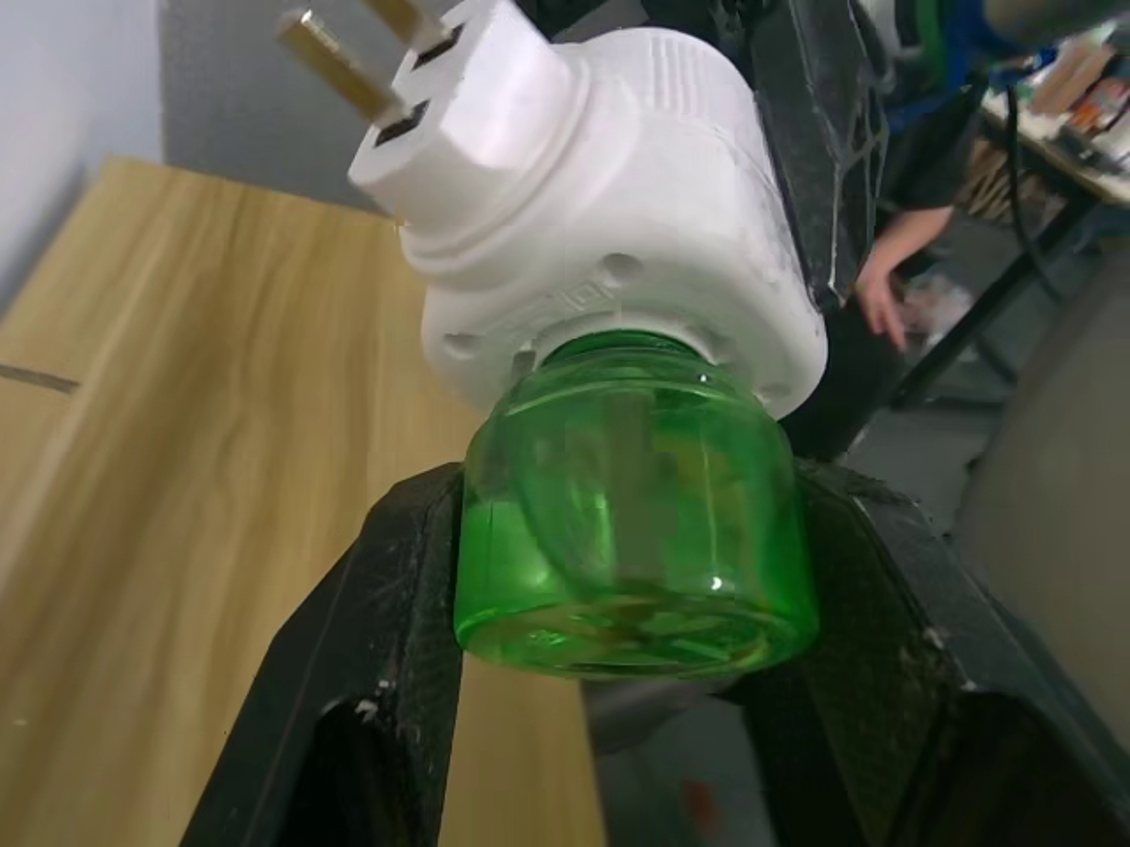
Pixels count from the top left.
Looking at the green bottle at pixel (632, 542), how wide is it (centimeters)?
approximately 3.8 centimeters
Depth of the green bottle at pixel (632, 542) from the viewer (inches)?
approximately 2.7 inches
